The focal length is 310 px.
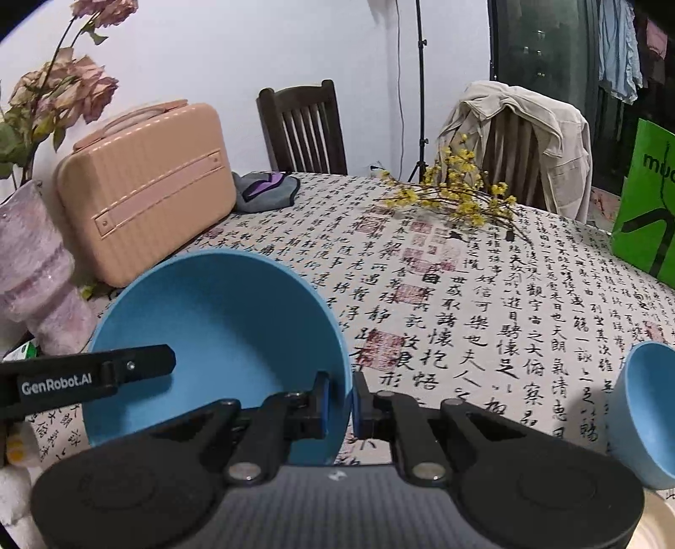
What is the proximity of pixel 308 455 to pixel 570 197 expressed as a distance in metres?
1.279

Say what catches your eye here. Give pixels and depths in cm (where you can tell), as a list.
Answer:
- grey pouch (266,190): 63.1 cm
- pink case (148,186): 39.5 cm
- large blue bowl (220,330): 18.4 cm
- green bag (646,220)
- smaller blue bowl (650,414)
- lilac vase (34,270)

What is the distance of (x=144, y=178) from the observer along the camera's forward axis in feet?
1.261

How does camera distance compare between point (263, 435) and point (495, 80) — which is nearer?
point (263, 435)

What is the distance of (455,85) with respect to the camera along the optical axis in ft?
4.298

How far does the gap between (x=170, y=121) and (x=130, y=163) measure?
97 mm

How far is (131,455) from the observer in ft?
0.171

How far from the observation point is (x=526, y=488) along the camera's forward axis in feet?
0.143

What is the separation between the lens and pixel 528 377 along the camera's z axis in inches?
10.58

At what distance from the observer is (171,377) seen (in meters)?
0.171

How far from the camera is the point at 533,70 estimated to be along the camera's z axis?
3.867 feet

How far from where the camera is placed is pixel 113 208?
0.354 meters

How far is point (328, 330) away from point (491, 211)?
1.499 ft

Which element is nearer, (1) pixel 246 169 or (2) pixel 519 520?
(2) pixel 519 520

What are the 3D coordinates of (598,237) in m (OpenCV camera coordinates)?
(0.528, -0.137, 0.464)

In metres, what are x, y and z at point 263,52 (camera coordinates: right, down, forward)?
(-0.220, -0.743, 0.681)

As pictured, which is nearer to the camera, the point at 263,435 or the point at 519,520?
the point at 519,520

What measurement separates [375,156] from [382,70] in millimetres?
521
